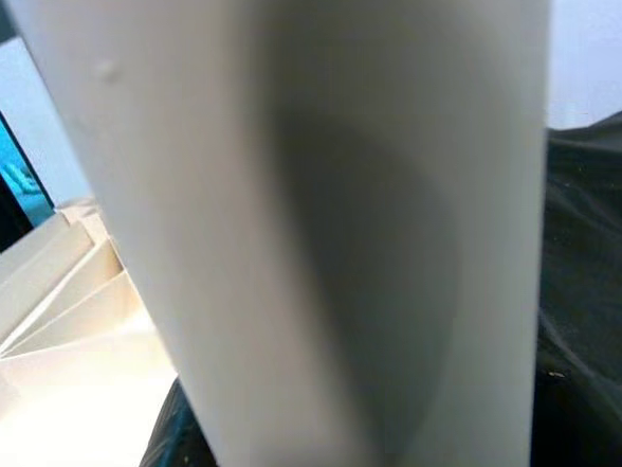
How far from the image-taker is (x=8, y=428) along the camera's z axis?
207mm

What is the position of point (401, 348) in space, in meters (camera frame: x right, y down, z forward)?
(0.011, 0.014, 0.052)

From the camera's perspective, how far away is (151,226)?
0.050 metres

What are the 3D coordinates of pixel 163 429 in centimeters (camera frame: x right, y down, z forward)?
(-2.2, 3.0, 6.5)

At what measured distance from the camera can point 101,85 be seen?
0.045 meters

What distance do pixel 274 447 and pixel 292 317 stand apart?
0.070 ft

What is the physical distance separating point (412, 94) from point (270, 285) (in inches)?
1.00

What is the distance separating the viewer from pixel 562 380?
63 millimetres

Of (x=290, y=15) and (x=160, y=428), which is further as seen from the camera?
(x=160, y=428)

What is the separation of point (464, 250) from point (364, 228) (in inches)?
0.53

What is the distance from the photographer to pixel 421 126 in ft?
0.144

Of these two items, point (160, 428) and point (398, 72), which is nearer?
point (398, 72)

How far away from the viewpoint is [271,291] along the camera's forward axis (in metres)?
0.049

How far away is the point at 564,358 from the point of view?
0.065 meters

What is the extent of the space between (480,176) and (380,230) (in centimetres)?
1.4

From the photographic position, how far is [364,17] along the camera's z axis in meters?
0.040

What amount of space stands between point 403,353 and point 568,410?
3.1 centimetres

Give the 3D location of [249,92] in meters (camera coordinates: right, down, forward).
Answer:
(-0.006, -0.014, 0.042)

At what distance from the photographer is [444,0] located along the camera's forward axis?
41 mm

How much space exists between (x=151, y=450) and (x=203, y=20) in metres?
0.058
